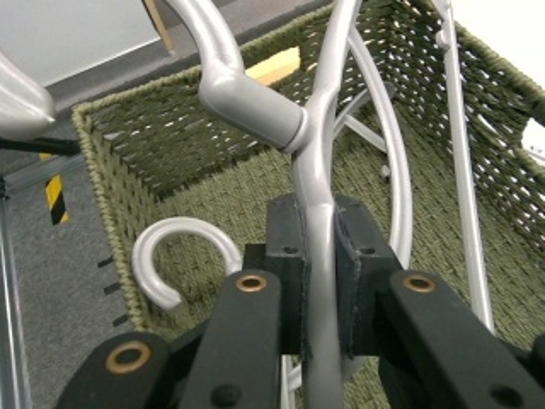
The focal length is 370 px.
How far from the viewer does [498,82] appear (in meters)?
0.23

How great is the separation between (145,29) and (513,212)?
1.32 m

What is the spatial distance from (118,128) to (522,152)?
28.1 centimetres

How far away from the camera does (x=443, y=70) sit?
0.897 ft

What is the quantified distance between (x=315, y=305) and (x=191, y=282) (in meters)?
0.23

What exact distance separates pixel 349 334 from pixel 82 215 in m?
1.17

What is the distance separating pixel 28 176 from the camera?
119.2 cm

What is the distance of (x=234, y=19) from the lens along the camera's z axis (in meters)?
1.45

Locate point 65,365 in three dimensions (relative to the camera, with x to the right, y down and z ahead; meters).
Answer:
(-0.502, 0.391, 0.895)

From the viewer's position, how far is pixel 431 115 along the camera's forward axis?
313mm

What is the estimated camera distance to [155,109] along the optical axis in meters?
0.27

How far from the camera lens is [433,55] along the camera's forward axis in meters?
0.28

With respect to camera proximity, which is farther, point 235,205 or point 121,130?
point 235,205

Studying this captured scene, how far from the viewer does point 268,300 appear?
0.07 metres

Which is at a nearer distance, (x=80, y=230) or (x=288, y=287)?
(x=288, y=287)

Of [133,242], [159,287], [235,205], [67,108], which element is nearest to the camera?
[159,287]

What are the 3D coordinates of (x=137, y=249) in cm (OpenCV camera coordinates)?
(-7.5, 2.5, 20.4)
